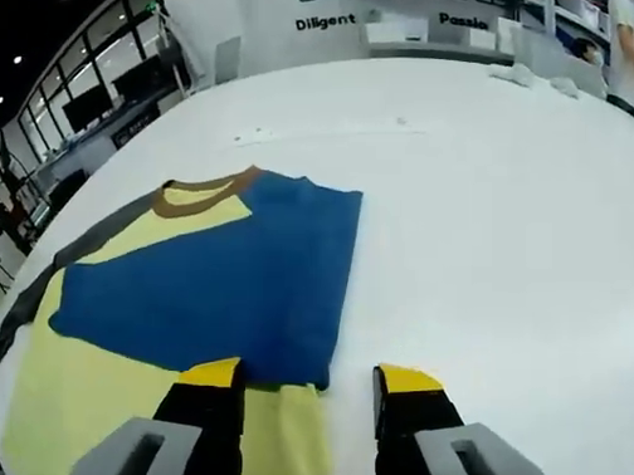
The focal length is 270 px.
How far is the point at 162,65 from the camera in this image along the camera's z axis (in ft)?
5.73

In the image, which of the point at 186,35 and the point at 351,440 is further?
the point at 186,35

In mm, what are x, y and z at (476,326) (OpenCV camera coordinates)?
(90, 49, 125)

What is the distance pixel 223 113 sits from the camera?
0.50 meters

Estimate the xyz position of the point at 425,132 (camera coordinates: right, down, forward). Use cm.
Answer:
(13.2, -12.7, 28.4)

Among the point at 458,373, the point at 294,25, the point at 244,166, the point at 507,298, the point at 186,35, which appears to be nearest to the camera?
the point at 458,373

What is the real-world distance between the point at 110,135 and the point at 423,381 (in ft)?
7.30

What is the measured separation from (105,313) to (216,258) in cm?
11.6

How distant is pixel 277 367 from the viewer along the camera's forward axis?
12.6cm

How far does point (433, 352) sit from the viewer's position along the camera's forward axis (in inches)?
4.76

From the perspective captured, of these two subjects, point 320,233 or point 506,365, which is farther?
point 320,233

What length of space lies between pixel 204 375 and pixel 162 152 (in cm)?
46.5

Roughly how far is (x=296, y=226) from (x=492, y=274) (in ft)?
0.47

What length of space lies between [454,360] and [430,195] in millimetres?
135

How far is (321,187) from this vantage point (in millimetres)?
228

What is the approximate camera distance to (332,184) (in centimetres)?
23.6

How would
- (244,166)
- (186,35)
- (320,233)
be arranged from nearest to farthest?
(320,233)
(244,166)
(186,35)

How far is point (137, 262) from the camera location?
0.20 meters

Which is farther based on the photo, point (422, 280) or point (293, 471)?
point (422, 280)

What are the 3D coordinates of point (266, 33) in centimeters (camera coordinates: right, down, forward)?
(-43.7, -188.3, 187.1)

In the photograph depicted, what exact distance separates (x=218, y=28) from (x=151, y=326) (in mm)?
2458

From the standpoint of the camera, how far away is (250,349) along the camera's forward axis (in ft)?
0.45

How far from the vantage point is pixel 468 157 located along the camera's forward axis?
237 mm
